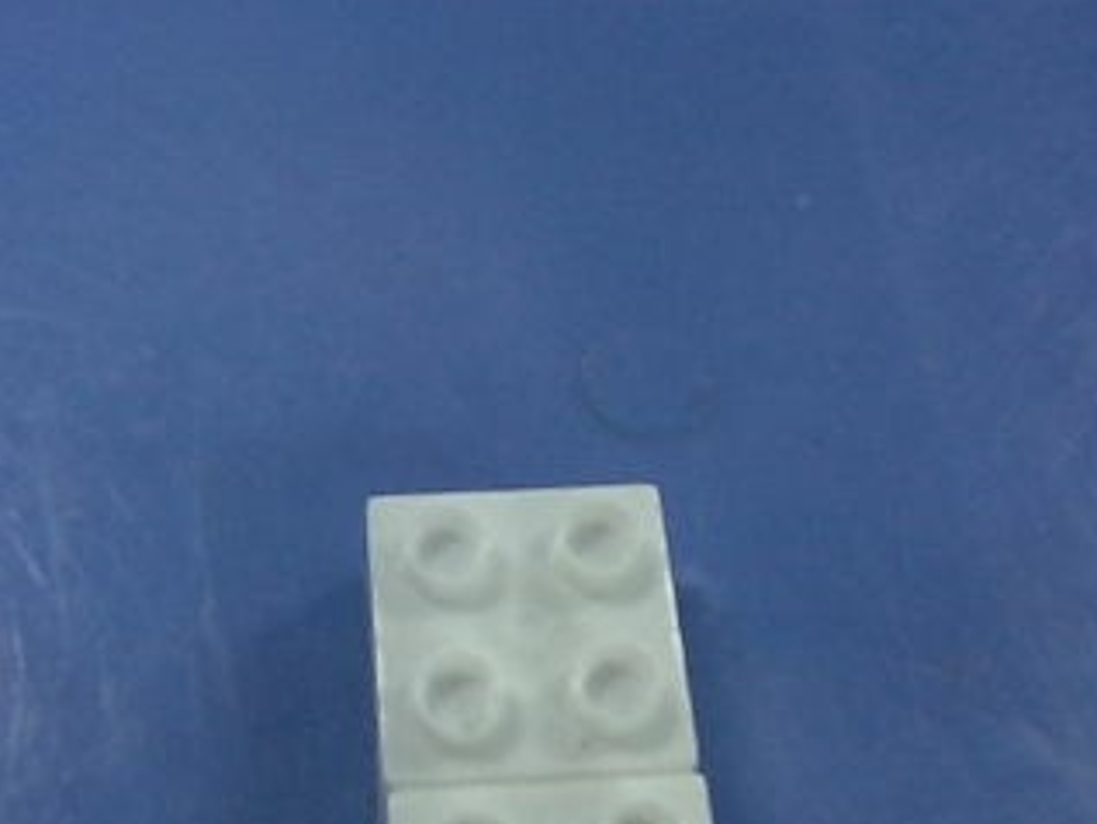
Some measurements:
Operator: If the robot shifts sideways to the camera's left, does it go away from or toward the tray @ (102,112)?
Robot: Toward
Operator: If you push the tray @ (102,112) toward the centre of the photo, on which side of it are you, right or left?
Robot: Left
